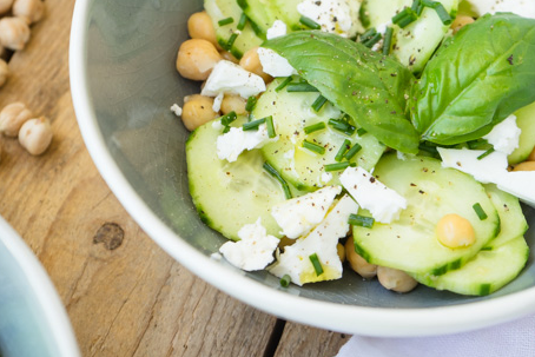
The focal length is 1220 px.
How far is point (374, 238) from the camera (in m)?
0.344
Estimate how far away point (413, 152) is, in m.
0.356
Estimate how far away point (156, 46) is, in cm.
38.4
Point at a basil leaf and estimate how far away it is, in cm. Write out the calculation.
Pixel: (355, 83)
Edges: (288, 33), (417, 136)
Span in pixels = √((417 - 288)² + (136 - 33)²) = 165 px
Physical span ≈ 4.7 cm
Distance from the camera = focal length · physical span / span in pixels = 1220 · 4.7 / 165 = 34.8 cm
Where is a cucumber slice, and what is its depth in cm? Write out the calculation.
Pixel: (424, 217)
Edges: (361, 256), (480, 185)
Span in pixels = √((480 - 361)² + (256 - 185)²) = 139 px
Physical span ≈ 4.0 cm
Distance from the camera = focal length · physical span / span in pixels = 1220 · 4.0 / 139 = 35.1 cm
